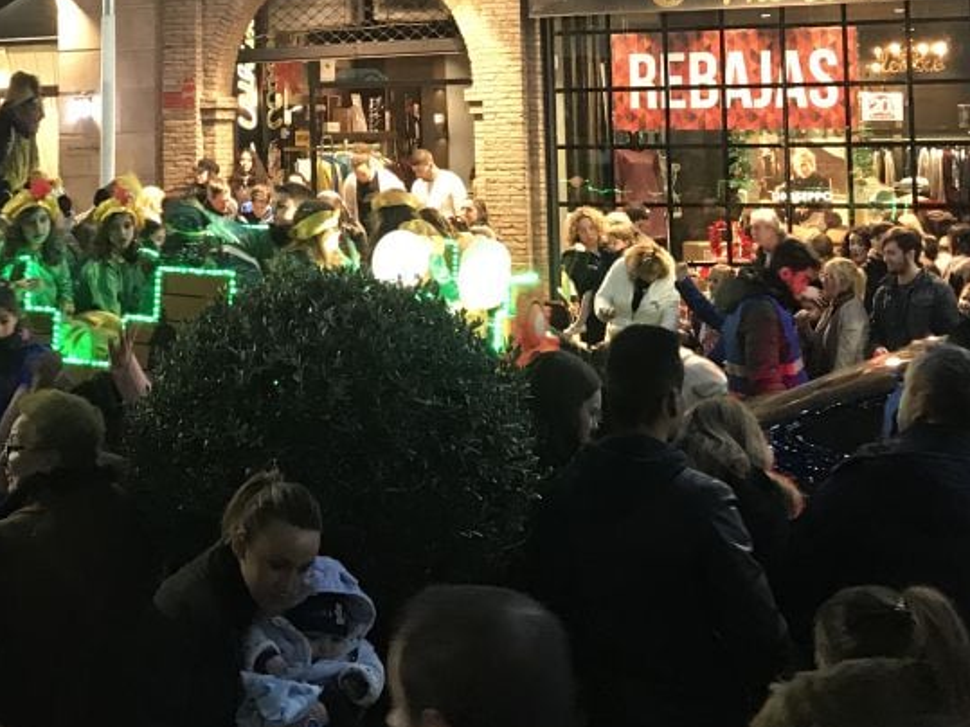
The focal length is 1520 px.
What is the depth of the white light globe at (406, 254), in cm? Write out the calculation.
Edges: (370, 258), (433, 258)
Actual size ≈ 32.7 cm
Size in the image = 433 - 370 = 63 px
Depth = focal length × actual size / size in the image = 1520 × 32.7 / 63 = 789.0 cm
